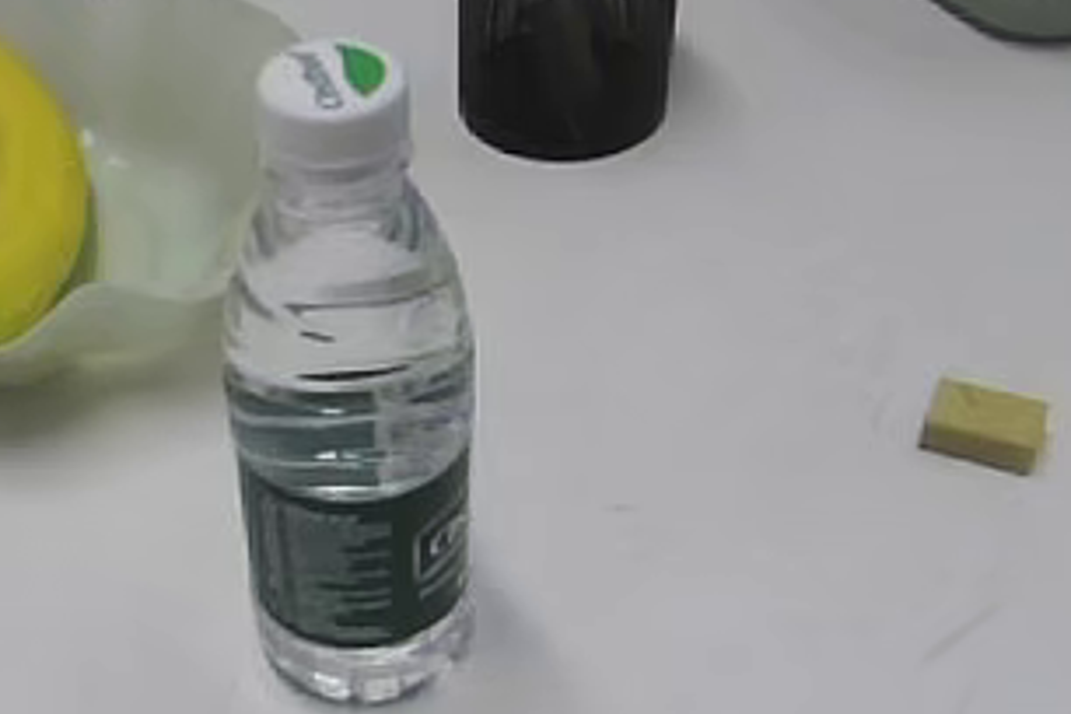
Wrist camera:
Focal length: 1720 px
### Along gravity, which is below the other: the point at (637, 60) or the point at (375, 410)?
The point at (637, 60) is lower.

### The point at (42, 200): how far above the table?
Its height is 3.6 cm.

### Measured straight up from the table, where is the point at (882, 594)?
Its height is 0.0 cm.

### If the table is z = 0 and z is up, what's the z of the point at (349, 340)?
It's 11.9 cm up.

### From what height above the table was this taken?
It's 35.6 cm up.

